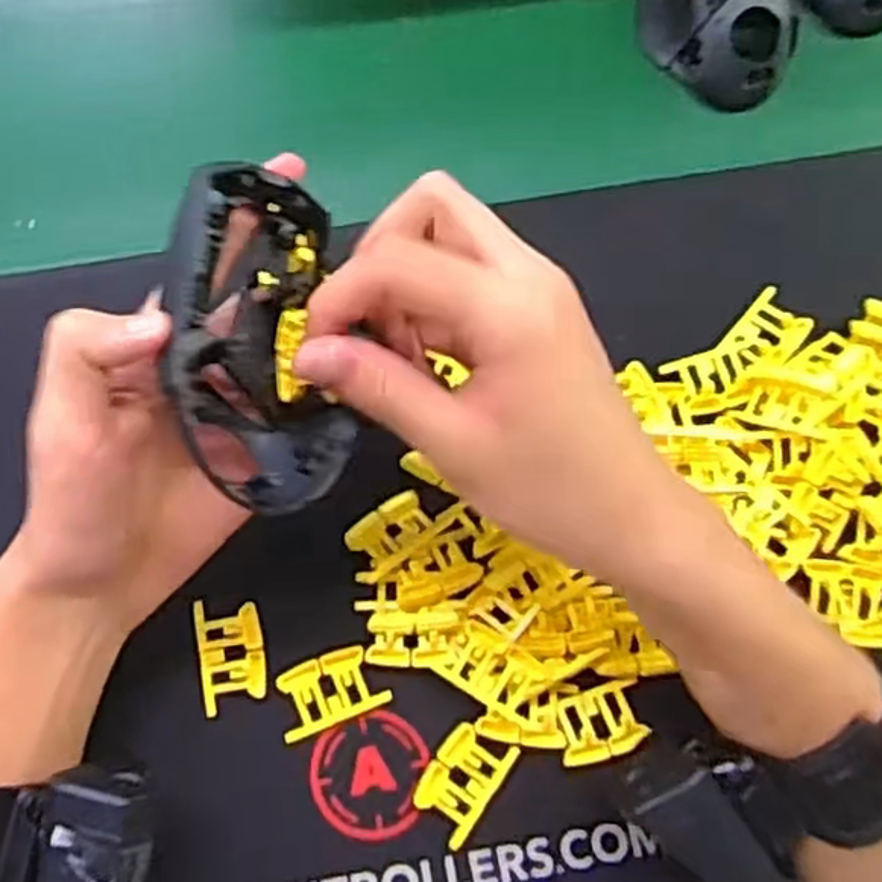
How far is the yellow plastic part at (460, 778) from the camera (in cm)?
37.6
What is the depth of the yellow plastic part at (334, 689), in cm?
38.4
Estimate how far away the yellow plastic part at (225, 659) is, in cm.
38.6
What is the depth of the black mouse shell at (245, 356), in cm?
31.8
